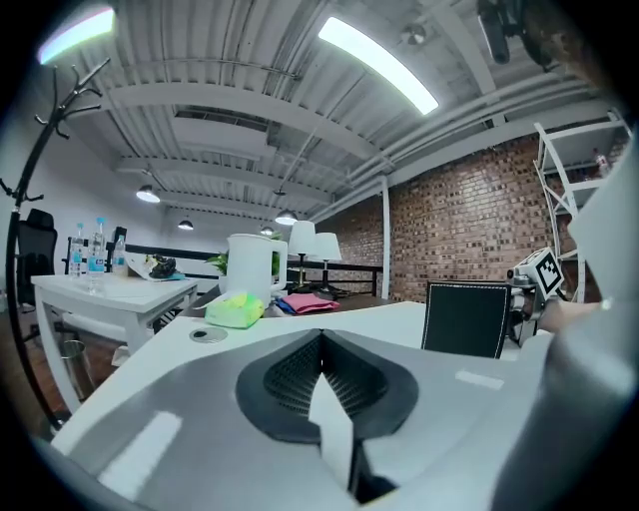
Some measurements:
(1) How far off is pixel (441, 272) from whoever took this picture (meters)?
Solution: 1.522 m.
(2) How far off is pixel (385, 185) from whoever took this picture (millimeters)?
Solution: 2336 mm.
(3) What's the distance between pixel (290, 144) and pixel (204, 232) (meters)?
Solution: 3.611 m.
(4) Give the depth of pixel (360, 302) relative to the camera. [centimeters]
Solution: 59.2 cm.
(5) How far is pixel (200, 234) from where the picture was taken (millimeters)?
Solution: 3844 mm.
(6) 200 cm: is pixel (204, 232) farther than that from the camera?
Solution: Yes.
